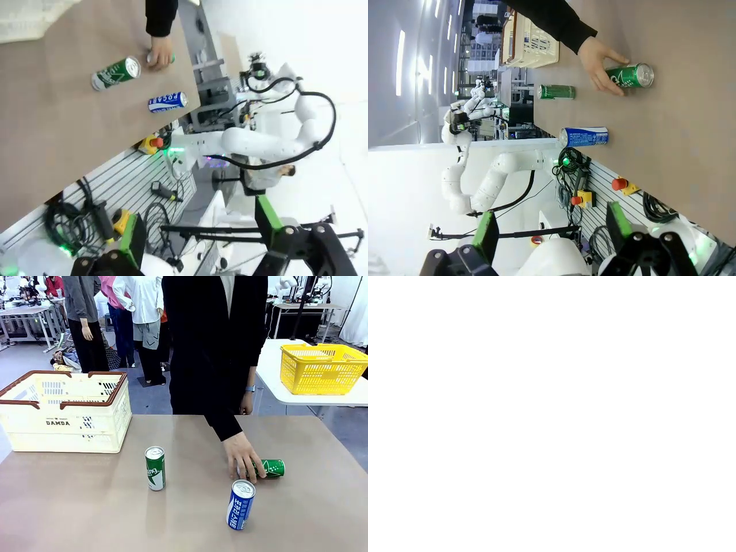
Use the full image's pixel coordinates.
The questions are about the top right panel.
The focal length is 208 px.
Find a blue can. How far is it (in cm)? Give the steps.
Location: (583, 137)
Edge pixels: (559, 137), (608, 136)
Size in the image = √((608 − 559)² + (137 − 136)²) = 49 px
True size ≈ 13.9 cm
Distance = focal length × true size ÷ size in the image = 208 × 13.9 ÷ 49 = 59.0 cm
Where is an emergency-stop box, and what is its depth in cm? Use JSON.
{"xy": [621, 185], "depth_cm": 60.2}
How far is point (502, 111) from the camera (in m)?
2.955
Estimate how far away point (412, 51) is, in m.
2.765
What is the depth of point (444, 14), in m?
4.074
